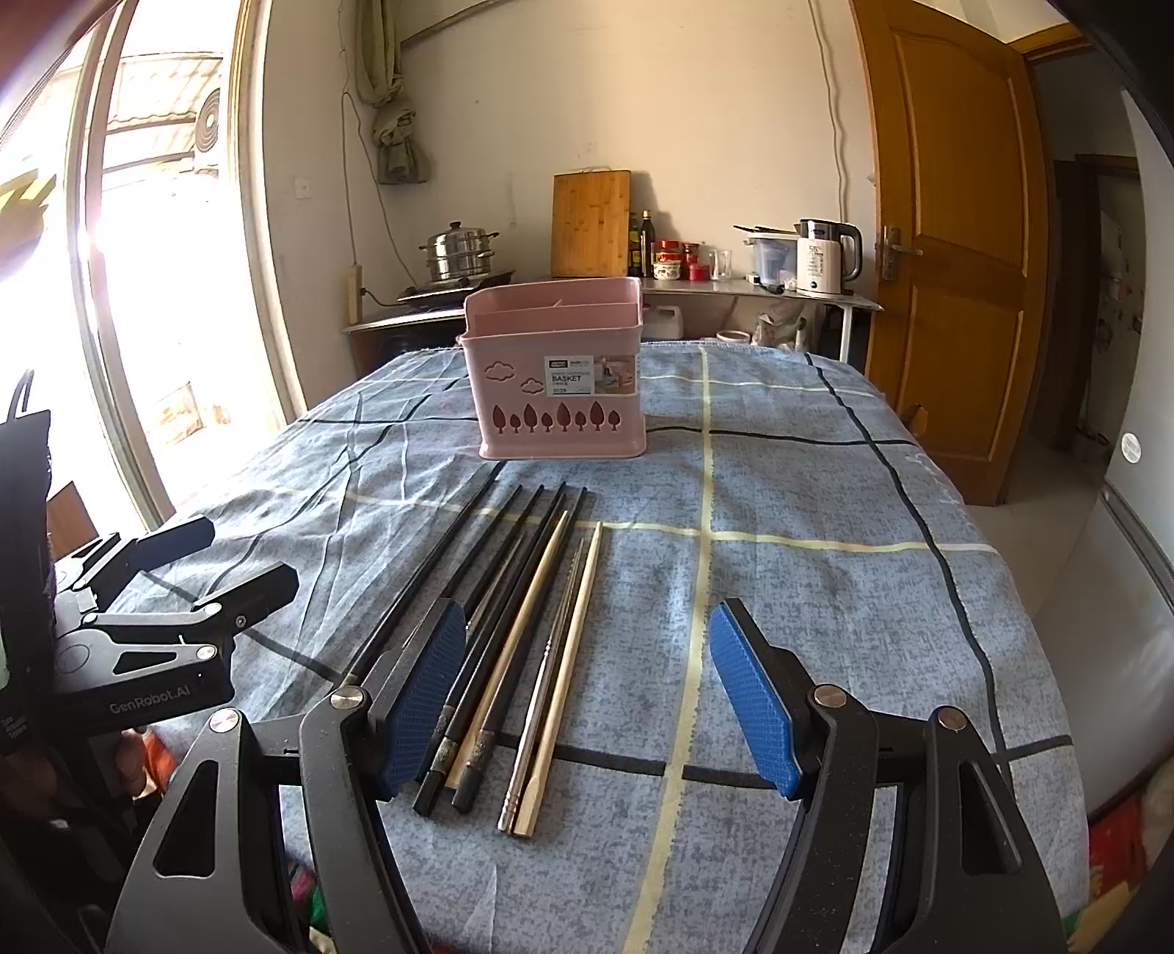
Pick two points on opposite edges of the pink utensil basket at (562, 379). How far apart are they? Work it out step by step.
Physical size ~ 13.8 cm
Opposite edges: (469, 371), (638, 367)
Apparent size = sqrt((638 - 469)**2 + (371 - 367)**2) = 169 px
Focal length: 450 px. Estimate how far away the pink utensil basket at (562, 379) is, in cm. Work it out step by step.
Depth = focal length * physical size / apparent size = 450 * 13.8 / 169 = 36.7 cm
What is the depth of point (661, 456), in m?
0.38
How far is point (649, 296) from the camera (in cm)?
158.7
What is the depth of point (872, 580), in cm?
22.6
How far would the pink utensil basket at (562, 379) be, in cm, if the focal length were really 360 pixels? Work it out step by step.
Depth = focal length * physical size / apparent size = 360 * 13.8 / 169 = 29.4 cm
